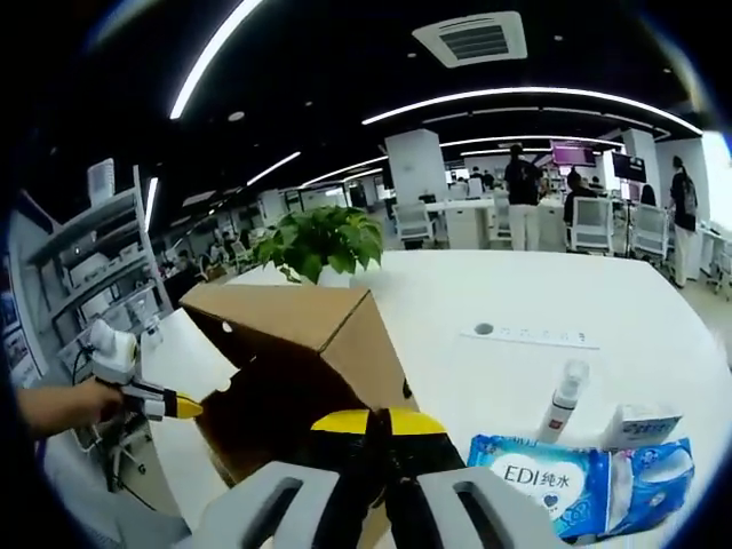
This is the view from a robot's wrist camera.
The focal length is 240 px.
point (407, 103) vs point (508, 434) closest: point (508, 434)
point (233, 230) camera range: 5.231 m
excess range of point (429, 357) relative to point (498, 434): 0.177 m
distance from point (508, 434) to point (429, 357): 0.206 m
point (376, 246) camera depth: 0.666 m
